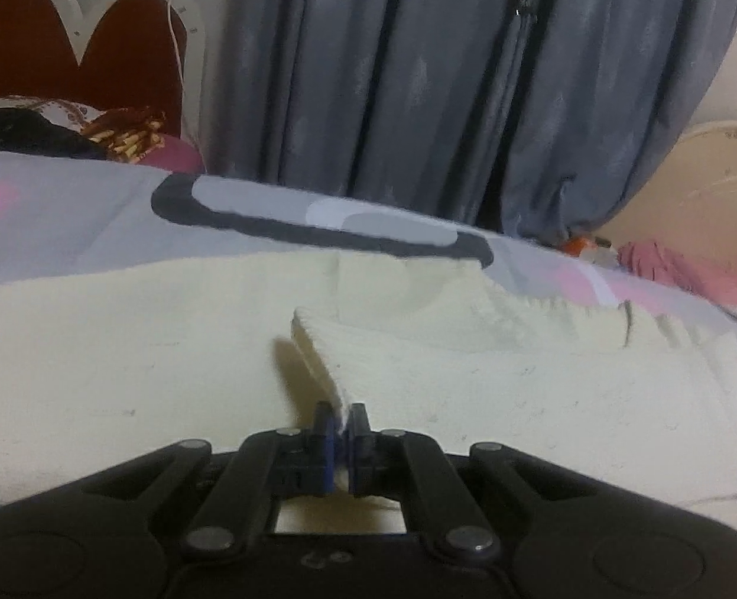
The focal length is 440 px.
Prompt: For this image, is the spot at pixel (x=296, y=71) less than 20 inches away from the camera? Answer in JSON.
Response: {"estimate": false}

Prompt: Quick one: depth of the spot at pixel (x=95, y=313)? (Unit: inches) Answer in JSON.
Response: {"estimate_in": 7.4}

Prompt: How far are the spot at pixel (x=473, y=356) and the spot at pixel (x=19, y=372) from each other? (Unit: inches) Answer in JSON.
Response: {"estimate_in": 8.9}

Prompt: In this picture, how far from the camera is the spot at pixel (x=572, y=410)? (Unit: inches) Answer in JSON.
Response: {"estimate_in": 8.4}

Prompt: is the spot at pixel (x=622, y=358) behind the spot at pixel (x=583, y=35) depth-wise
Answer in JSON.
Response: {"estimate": false}

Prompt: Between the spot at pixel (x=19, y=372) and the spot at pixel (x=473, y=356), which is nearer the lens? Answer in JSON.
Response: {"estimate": "spot at pixel (x=19, y=372)"}

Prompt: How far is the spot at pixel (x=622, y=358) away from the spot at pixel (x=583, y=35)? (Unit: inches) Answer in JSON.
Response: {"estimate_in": 40.8}

